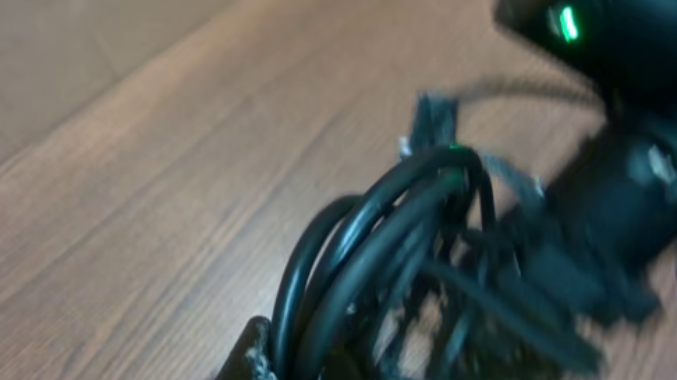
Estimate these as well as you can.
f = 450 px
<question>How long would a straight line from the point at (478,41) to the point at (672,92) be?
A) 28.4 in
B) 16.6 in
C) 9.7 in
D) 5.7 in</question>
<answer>B) 16.6 in</answer>
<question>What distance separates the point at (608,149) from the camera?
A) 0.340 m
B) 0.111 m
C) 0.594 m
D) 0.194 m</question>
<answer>D) 0.194 m</answer>
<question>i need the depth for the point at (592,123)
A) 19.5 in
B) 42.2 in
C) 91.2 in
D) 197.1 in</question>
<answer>A) 19.5 in</answer>
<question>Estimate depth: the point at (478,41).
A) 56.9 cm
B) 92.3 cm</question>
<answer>A) 56.9 cm</answer>
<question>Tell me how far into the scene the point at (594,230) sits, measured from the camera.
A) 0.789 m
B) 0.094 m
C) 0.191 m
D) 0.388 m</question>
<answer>C) 0.191 m</answer>
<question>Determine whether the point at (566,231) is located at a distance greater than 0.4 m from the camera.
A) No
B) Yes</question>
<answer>A) No</answer>
